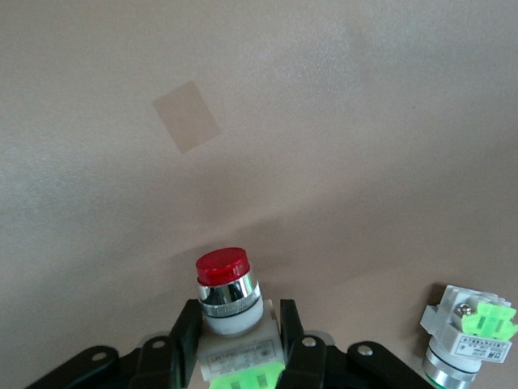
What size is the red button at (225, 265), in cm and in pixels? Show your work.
Real size ≈ 2.2 cm
Opposite edges: (198, 273), (247, 259)
Size in the image = √((247 - 198)² + (273 - 259)²) = 51 px
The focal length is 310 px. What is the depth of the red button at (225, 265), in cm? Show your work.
Depth = focal length × real size / size in the image = 310 × 2.2 / 51 = 13.4 cm
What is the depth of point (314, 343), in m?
0.115
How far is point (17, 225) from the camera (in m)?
0.161
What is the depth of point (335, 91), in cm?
16.4
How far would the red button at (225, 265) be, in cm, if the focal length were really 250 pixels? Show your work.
Depth = focal length × real size / size in the image = 250 × 2.2 / 51 = 10.8 cm
